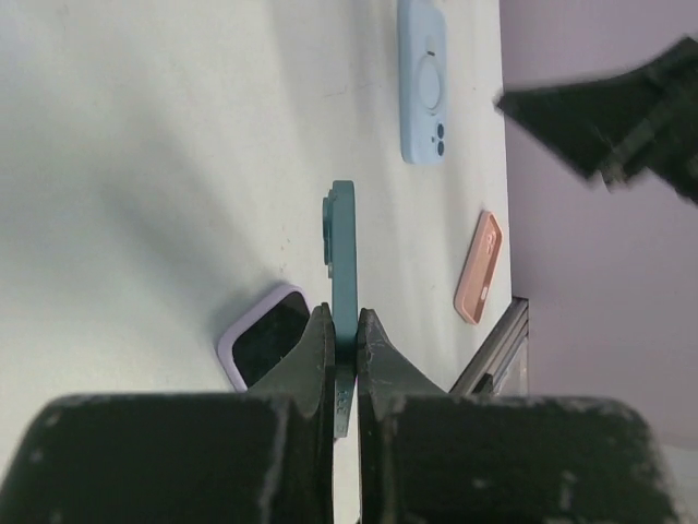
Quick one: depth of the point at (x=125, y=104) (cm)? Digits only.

21.2

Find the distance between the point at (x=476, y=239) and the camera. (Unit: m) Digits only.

0.581

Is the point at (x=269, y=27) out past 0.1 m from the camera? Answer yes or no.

yes

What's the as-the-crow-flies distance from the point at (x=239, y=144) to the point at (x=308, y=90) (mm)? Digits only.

77

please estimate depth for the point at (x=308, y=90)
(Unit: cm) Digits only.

30.9

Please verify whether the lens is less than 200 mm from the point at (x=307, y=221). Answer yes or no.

no

